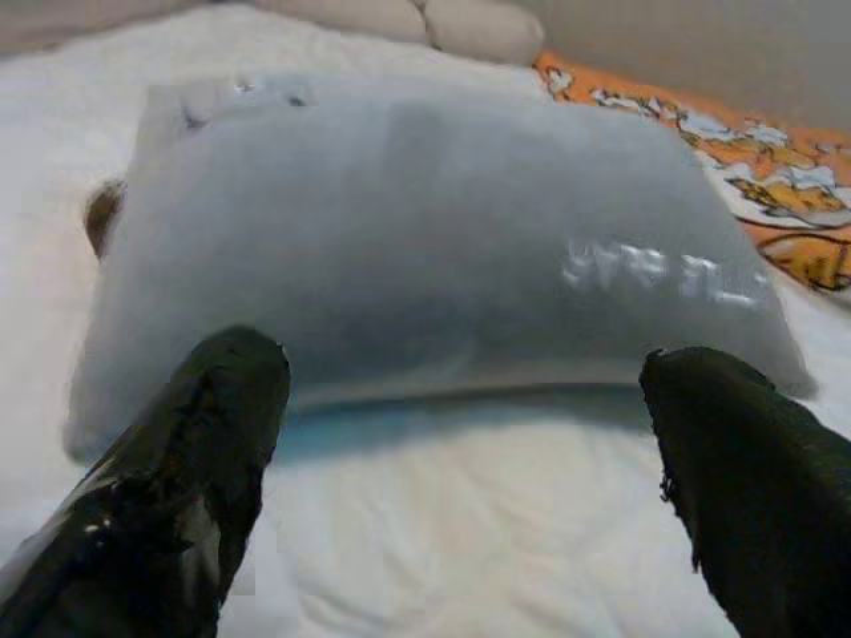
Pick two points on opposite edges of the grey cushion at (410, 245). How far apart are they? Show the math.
Actual size ≈ 35.5 cm
Edges: (103, 272), (732, 218)
Size in the image = sqrt((732 - 103)^2 + (272 - 218)^2) = 631 px
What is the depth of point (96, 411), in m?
0.228
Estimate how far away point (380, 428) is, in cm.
31.7
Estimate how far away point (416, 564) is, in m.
0.268
